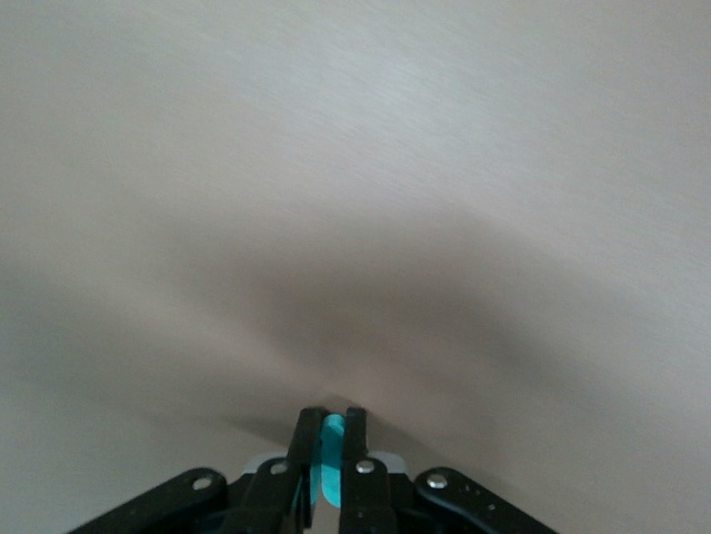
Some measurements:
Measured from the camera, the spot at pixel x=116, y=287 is 6 inches away.
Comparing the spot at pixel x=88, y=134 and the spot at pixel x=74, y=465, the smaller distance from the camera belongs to the spot at pixel x=88, y=134.
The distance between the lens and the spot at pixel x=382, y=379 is 6 inches.
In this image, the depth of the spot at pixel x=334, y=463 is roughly 6 inches.
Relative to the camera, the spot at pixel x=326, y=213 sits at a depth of 6 inches.
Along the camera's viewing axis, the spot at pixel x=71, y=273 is 6 inches out.
